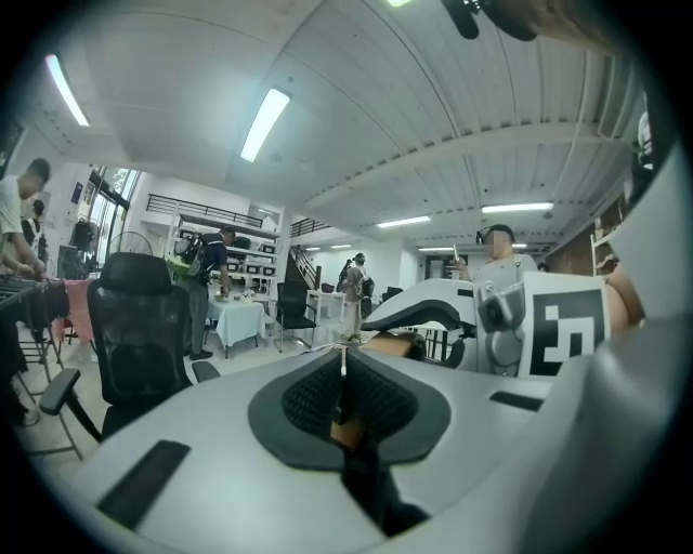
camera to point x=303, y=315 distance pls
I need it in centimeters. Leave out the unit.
260.5

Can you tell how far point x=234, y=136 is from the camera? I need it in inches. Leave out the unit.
60.4

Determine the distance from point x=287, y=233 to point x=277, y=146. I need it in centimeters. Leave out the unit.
185.6

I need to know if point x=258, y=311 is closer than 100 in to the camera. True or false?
True

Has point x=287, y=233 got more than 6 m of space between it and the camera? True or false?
False

